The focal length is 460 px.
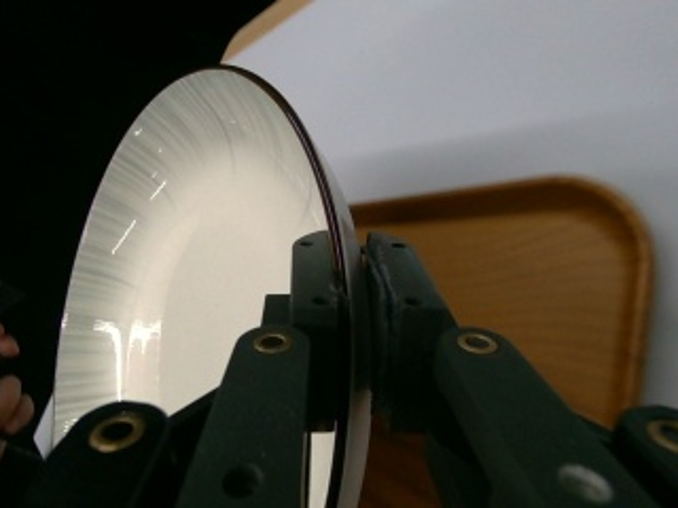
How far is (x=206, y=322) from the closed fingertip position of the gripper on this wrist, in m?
0.074

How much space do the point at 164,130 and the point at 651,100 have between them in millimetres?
176

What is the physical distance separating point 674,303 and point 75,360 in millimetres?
213

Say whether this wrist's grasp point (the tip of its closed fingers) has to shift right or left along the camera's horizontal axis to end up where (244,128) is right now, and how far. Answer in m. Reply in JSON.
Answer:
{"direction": "left", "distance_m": 0.033}

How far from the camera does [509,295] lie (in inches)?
6.62

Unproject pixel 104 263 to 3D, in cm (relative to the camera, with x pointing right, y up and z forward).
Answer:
(-10.1, -0.4, 19.1)

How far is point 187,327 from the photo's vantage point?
0.170 metres

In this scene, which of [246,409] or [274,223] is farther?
[274,223]

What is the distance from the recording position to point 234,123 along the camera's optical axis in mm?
157

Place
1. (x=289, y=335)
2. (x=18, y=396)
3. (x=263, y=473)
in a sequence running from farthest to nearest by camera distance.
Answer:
(x=18, y=396) → (x=289, y=335) → (x=263, y=473)

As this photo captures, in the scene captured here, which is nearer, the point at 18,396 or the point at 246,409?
the point at 246,409

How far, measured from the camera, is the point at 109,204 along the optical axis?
0.626 feet

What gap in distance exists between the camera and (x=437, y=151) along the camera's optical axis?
0.749ft

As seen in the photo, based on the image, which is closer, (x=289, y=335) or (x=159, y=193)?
(x=289, y=335)

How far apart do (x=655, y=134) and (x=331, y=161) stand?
0.173m

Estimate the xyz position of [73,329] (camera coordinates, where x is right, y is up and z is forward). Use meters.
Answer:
(-0.114, -0.032, 0.188)

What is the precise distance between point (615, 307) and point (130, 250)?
7.00 inches

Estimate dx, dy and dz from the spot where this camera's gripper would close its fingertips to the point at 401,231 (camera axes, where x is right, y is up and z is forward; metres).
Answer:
(0.027, 0.017, 0.106)

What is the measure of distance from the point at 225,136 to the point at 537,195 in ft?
0.369

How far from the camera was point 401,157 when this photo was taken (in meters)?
0.246

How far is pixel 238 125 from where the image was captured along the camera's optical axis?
155 millimetres

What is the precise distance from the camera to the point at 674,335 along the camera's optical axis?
0.132m

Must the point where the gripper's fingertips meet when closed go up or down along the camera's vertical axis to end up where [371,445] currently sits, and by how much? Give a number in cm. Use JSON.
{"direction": "down", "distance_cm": 6.9}

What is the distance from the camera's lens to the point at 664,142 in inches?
6.11

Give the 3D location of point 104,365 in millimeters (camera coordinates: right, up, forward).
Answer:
(-97, -46, 184)

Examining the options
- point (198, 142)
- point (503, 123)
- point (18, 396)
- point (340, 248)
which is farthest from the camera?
point (18, 396)

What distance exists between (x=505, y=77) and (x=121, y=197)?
0.591 feet
